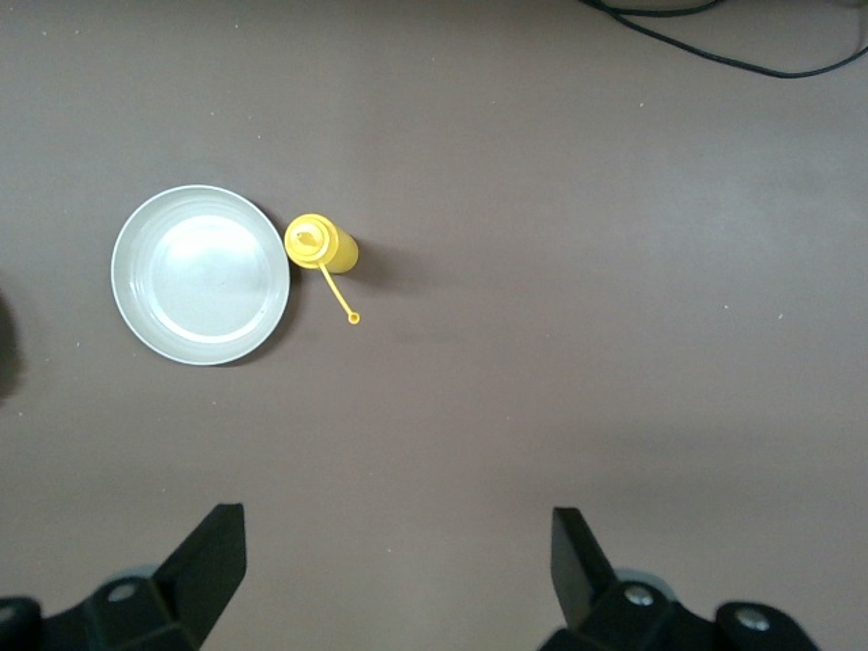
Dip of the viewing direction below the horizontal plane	86 deg
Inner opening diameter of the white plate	18.5 centimeters
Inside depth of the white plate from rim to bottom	1.8 centimeters
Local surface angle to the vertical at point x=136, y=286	61 deg
